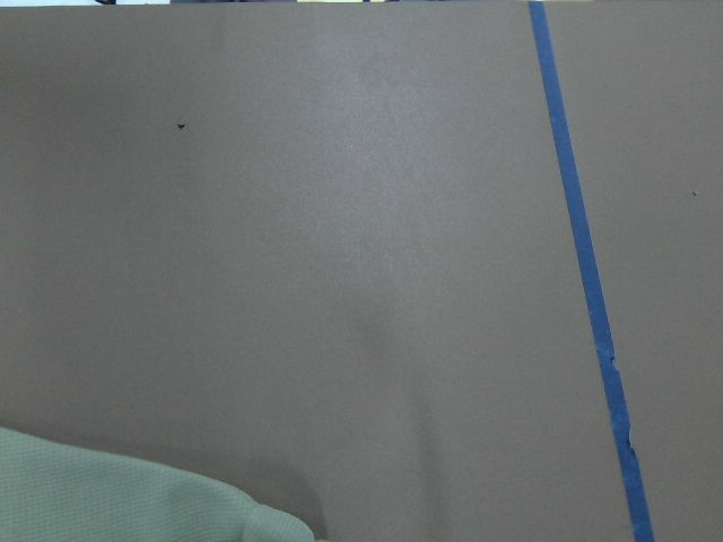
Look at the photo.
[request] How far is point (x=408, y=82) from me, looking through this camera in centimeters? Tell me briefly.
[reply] The z-distance from the camera to point (x=408, y=82) is 30.5cm.
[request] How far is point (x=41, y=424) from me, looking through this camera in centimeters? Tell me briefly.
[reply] The z-distance from the camera to point (x=41, y=424) is 23.7cm.
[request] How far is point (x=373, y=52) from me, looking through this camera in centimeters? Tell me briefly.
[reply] The z-distance from the camera to point (x=373, y=52) is 30.8cm.
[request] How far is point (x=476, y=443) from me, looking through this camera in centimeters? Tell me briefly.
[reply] The z-distance from the camera to point (x=476, y=443) is 25.6cm.
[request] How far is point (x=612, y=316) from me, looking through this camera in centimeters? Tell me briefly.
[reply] The z-distance from the camera to point (x=612, y=316) is 28.1cm.
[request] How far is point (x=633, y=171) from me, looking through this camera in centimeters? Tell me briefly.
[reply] The z-distance from the camera to point (x=633, y=171) is 30.6cm.
